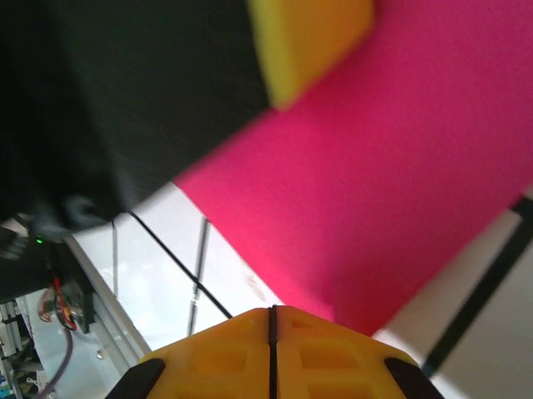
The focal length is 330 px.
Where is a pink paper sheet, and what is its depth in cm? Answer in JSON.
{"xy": [346, 195], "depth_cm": 9.5}
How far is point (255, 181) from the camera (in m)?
0.121
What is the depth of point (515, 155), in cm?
6.5
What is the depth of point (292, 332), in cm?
7.3
